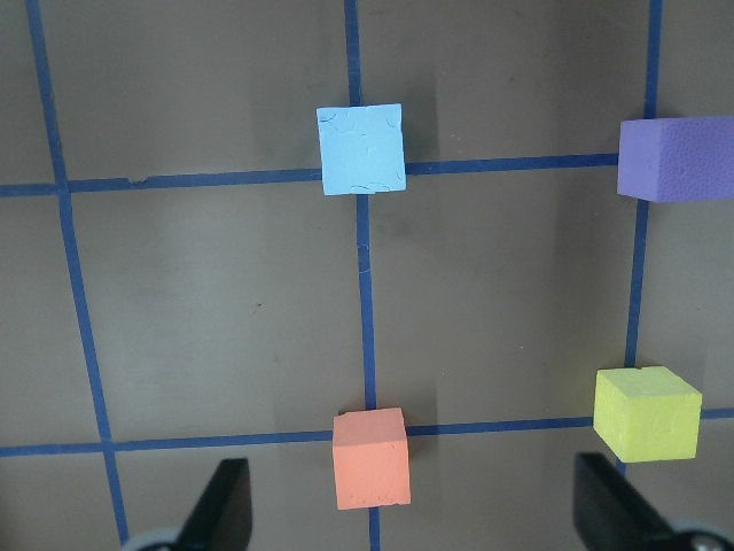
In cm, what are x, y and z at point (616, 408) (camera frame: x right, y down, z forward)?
(21.1, 11.3, 45.6)

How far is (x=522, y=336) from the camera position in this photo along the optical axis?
1.576 ft

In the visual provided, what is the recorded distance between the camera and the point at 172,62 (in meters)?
0.418

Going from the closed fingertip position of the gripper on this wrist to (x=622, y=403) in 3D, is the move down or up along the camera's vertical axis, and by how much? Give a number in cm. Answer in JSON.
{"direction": "down", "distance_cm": 4.9}

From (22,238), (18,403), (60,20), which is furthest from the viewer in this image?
(18,403)

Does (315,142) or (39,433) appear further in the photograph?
(39,433)

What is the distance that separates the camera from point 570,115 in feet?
1.427

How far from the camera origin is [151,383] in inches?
18.98

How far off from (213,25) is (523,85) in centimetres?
24.8

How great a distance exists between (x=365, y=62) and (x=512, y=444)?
0.366 metres

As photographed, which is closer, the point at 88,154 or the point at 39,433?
the point at 88,154

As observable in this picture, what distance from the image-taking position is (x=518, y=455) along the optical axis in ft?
1.667

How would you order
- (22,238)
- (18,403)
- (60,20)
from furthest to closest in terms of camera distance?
(18,403)
(22,238)
(60,20)

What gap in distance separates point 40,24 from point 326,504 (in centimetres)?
47.8

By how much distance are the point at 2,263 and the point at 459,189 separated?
393 mm

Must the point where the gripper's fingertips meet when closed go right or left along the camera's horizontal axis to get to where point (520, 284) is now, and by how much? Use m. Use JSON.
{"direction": "right", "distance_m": 0.120}

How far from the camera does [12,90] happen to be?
1.379 feet

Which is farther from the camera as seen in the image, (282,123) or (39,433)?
(39,433)

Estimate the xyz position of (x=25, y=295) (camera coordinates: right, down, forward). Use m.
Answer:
(-0.297, 0.017, 0.460)

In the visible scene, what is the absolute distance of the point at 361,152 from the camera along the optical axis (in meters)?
0.379

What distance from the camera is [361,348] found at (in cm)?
47.9

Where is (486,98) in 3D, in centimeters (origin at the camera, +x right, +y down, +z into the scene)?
(9.5, -14.3, 43.1)

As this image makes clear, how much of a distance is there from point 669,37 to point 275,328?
402 millimetres

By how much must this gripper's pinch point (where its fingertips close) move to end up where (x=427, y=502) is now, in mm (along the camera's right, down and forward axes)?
(44, 162, 358)

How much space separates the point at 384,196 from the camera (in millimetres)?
448

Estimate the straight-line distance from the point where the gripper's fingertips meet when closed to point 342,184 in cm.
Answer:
25.7

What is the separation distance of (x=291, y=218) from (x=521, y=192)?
194mm
